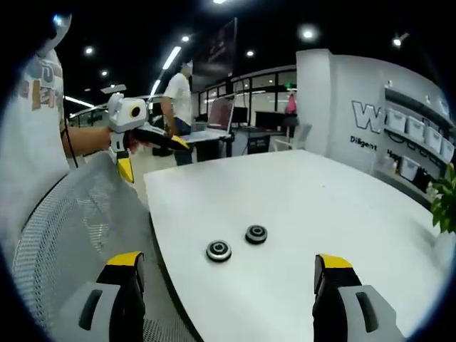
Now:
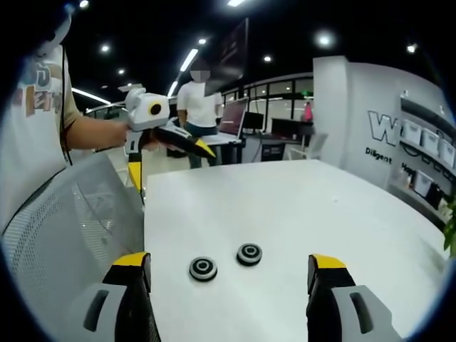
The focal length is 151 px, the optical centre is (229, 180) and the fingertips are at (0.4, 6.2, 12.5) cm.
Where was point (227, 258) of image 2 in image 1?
[237, 239]
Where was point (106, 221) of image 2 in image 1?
[116, 220]
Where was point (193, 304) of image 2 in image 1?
[211, 286]
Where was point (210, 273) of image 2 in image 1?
[226, 254]
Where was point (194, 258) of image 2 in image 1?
[210, 242]
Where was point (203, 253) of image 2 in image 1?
[216, 237]
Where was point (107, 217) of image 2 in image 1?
[117, 216]
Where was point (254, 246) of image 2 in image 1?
[260, 227]
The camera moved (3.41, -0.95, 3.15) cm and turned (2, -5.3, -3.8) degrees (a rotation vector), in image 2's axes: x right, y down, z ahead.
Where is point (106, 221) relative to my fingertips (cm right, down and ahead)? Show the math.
Same point in image 1: (116, 220)
Lens distortion: too large to triangulate
Depth by eye ≈ 20.2 cm
Right of the camera ≈ -22.8 cm
Down from the camera ≈ 7.6 cm
From the fingertips = (right, down, depth) - fingertips = (-22.8, 7.6, 20.2) - (0.4, 6.2, 12.5) = (-23.2, 1.4, 7.7) cm
Would closing now pinch that exact spot? no
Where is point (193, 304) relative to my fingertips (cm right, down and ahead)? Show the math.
Same point in image 1: (211, 286)
Lens distortion: too large to triangulate
Depth by eye ≈ 15.2 cm
Right of the camera ≈ -5.0 cm
Down from the camera ≈ 17.2 cm
From the fingertips = (right, down, depth) - fingertips = (-5.0, 17.2, 15.2) - (0.4, 6.2, 12.5) = (-5.4, 11.0, 2.7) cm
Would closing now pinch that exact spot? no
